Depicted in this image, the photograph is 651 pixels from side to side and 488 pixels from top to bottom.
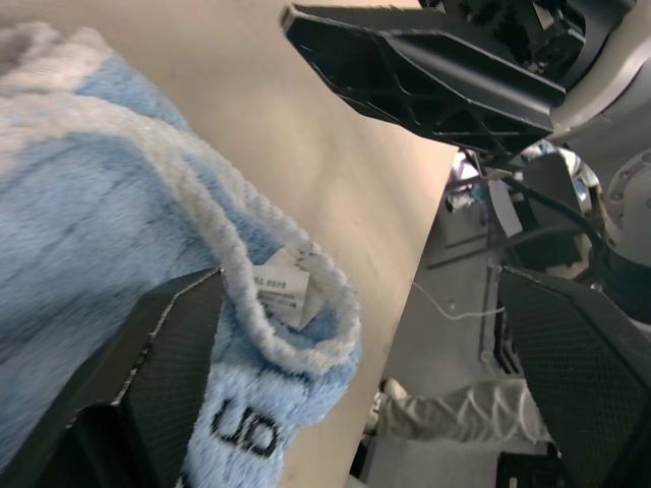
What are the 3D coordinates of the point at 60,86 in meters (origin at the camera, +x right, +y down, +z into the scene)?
(-0.065, -0.039, 0.096)

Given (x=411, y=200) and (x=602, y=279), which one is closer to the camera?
(x=602, y=279)

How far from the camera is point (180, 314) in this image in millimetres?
74

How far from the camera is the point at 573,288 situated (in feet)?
0.255

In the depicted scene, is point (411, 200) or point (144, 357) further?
point (411, 200)

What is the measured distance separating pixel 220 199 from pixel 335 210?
107mm

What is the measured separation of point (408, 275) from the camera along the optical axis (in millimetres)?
275

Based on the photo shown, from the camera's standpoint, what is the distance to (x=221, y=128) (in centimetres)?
16.0

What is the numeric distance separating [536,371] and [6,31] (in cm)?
14.6

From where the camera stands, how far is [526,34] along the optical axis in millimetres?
113

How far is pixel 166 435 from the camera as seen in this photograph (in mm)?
68

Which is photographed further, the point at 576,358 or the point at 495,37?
the point at 495,37

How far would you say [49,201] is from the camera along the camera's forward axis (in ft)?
0.284

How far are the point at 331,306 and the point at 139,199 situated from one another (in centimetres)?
6.1

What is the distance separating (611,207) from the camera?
18.4 centimetres

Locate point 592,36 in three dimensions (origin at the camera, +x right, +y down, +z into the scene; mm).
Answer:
(73, -58, 109)

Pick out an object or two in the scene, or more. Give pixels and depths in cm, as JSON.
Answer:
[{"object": "small white tag", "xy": [280, 289], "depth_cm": 12.2}]

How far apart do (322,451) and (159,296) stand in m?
0.121
